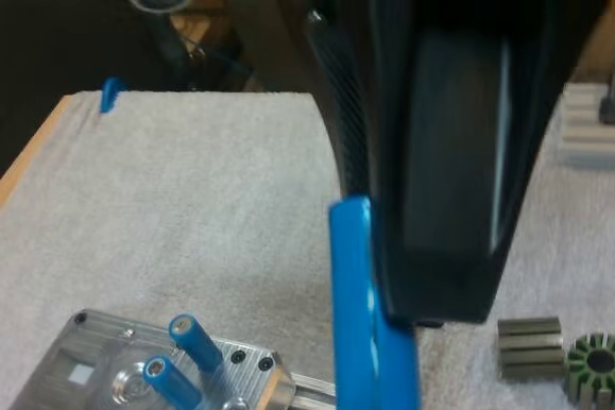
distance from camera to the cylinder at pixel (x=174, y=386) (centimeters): 40.3
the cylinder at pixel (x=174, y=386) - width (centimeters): 1.9
